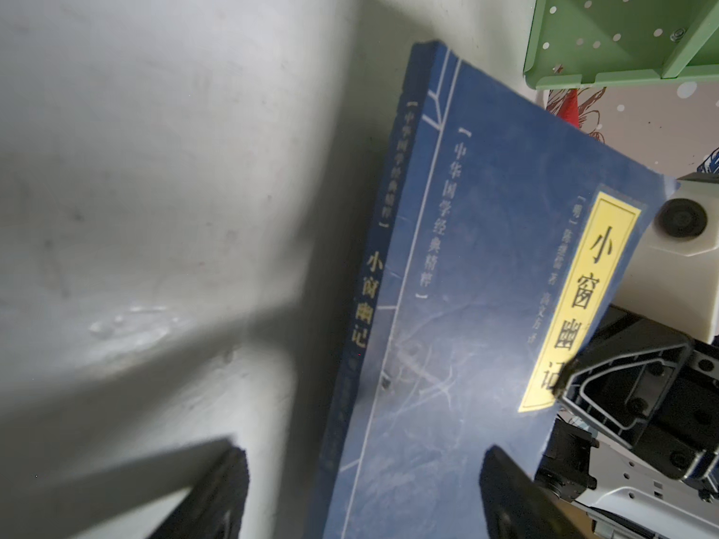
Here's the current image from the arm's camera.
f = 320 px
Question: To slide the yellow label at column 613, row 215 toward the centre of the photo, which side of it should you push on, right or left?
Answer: Right.

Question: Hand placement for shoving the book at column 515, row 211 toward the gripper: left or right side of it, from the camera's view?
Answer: Right.

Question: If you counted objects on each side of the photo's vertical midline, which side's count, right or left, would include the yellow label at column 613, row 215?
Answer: Right.

